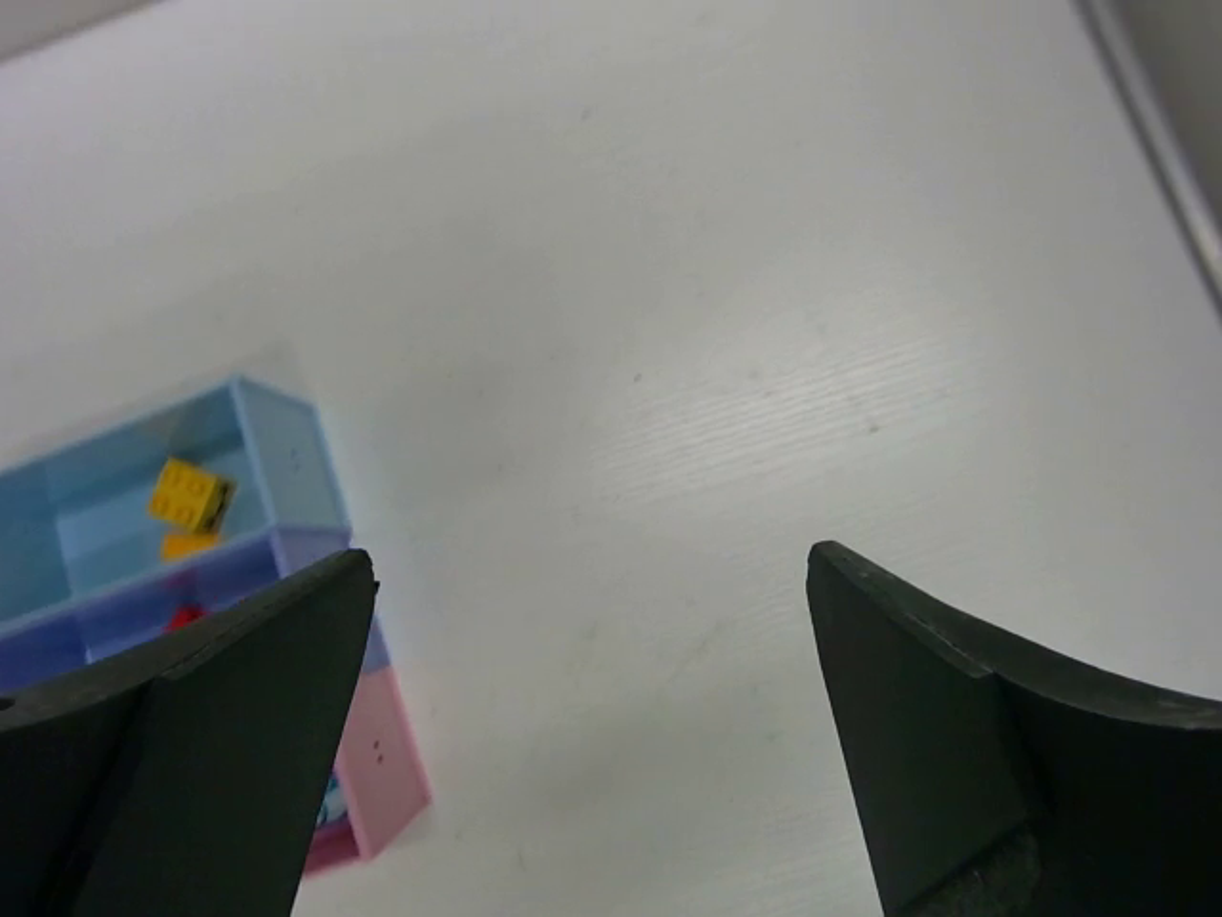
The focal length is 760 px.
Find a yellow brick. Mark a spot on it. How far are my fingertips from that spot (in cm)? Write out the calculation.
Where the fingertips would meet: pixel (588, 561), depth ~ 14.9 cm
Yellow brick: pixel (193, 495), depth ~ 39.2 cm
Ahead = object depth - fingertip depth = 39.2 - 14.9 = 24.3 cm
Right of the fingertips ~ -21.5 cm
Down from the fingertips ~ -0.3 cm
Distance = sqrt(ahead**2 + right**2 + down**2) = sqrt(24.3**2 + (-21.5)**2 + (-0.3)**2) = 32.4 cm
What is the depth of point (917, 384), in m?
0.381
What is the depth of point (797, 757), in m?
0.367
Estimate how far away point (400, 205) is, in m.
0.424
